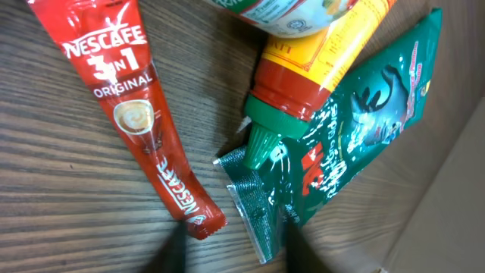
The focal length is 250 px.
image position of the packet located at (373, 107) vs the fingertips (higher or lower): higher
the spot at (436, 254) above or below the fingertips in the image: below
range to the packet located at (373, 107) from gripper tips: 0.207 meters
